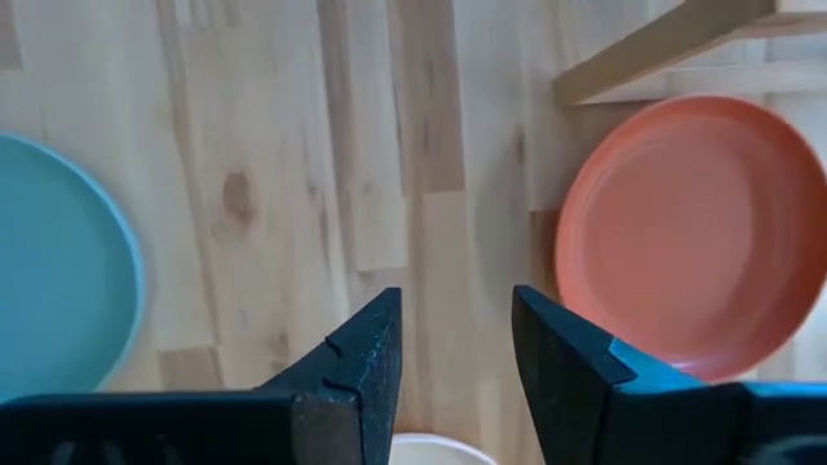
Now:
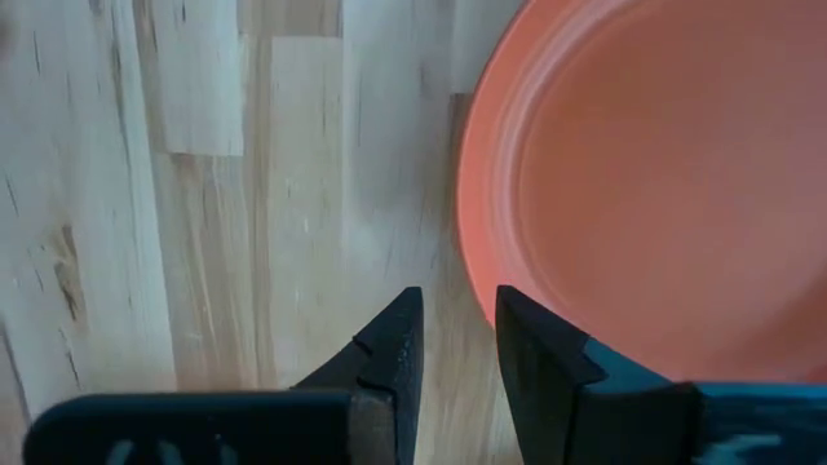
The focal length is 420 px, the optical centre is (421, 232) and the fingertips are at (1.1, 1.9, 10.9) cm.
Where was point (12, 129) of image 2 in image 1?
[248, 274]
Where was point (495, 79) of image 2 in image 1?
[574, 197]
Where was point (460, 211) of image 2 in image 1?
[559, 274]
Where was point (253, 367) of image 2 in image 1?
[418, 407]
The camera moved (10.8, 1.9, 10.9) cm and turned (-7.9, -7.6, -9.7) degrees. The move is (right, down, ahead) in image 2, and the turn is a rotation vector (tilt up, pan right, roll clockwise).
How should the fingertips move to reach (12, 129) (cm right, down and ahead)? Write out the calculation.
Match in image 1: (248, 274)
Lens distortion: small
With the camera's turn undone = (248, 274) rotated by (7.9, 7.6, 9.7) degrees = (310, 192)
Shift in x = 310 - 12 = 298 px
Pixels from centre = 310 - 421 = -111 px
Depth = (focal length * move right - pixels from centre * move ahead) / shift = (420 * 10.8 - (-111) * 10.9) / 298 = (4536 - (-1209.9)) / 298 = 5745.9 / 298 = 19.3 cm
Right of the camera ≈ -19.1 cm
Down from the camera ≈ -4.8 cm
From the fingertips = (right, down, depth) - fingertips = (-19.1, -4.8, 19.3) - (1.1, 1.9, 10.9) = (-20.2, -6.7, 8.4) cm
Between the fingers? no
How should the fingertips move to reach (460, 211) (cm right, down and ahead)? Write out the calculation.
Match in image 1: (559, 274)
Lens distortion: small
With the camera's turn undone = (559, 274) rotated by (7.9, 7.6, 9.7) degrees = (618, 245)
Shift in x = 618 - 460 = 158 px
Pixels from centre = 618 - 421 = 197 px
Depth = (focal length * move right - pixels from centre * move ahead) / shift = (420 * 10.8 - 197 * 10.9) / 158 = (4536 - 2147.3) / 158 = 2388.7 / 158 = 15.1 cm
Right of the camera = (x - centre x) * depth / focal length = (460 - 421) * 15.1 / 420 = 1.4 cm
Down from the camera = (y - centre y) * depth / focal length = (211 - 232) * 15.1 / 420 = -0.8 cm
From the fingertips = (right, down, depth) - fingertips = (1.4, -0.8, 15.1) - (1.1, 1.9, 10.9) = (0.3, -2.7, 4.2) cm
Between the fingers? no
